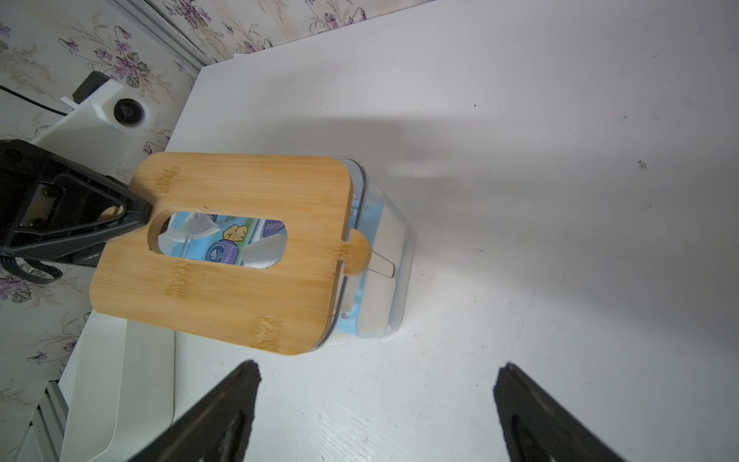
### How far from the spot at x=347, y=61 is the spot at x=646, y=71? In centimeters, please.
Approx. 33.1 centimeters

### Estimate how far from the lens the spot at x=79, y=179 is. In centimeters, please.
Approx. 17.8 centimeters

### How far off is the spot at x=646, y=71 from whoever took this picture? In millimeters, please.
Approx. 206 millimeters

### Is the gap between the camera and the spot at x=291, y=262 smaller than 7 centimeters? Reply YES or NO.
NO

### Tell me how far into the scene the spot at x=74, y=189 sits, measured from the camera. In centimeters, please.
Approx. 18.0 centimeters

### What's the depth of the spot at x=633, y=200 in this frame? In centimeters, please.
Approx. 18.6 centimeters

